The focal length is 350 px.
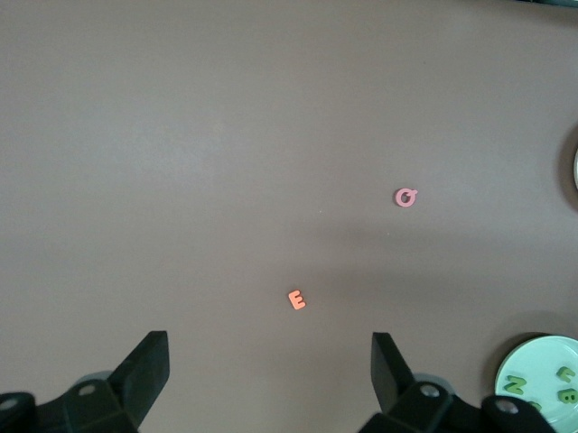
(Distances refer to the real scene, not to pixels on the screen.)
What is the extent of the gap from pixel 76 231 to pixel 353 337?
0.527 m

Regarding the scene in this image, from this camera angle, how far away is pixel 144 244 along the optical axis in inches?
24.05

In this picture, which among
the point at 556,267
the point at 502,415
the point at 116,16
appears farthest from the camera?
the point at 556,267

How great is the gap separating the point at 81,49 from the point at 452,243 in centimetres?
71.9

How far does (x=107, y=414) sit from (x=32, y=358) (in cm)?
70.4

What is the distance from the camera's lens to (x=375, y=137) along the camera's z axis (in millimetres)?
604

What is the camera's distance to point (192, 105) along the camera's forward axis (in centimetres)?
59.1

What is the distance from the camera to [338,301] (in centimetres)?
63.0

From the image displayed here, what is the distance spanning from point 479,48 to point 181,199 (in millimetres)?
574

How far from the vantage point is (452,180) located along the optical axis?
0.615 metres

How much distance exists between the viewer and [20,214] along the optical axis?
600 millimetres

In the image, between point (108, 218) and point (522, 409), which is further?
point (108, 218)

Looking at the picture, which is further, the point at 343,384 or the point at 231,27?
the point at 343,384

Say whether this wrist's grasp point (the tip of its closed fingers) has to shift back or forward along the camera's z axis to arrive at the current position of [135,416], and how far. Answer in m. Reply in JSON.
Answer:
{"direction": "back", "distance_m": 0.034}

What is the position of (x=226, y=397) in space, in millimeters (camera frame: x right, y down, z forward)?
(-121, 327, 642)

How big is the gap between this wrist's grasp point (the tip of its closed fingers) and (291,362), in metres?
0.514

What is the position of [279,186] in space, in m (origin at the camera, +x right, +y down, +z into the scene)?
(-0.021, -0.059, 0.608)

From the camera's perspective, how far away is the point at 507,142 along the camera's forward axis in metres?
0.612

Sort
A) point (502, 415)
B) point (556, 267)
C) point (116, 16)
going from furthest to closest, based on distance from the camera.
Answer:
1. point (556, 267)
2. point (116, 16)
3. point (502, 415)

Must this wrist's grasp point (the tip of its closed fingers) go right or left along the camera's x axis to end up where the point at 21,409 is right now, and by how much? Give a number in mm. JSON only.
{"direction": "left", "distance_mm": 64}

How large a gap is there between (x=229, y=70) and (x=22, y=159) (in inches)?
15.15

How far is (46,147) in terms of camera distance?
59.0 centimetres

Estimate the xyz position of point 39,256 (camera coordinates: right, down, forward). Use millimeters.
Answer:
(-442, 64, 607)

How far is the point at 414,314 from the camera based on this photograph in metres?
0.636

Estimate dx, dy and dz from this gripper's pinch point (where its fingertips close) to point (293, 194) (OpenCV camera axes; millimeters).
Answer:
(12, -107, 446)

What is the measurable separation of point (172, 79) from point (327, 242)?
1.254ft

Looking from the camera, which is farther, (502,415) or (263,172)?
(263,172)
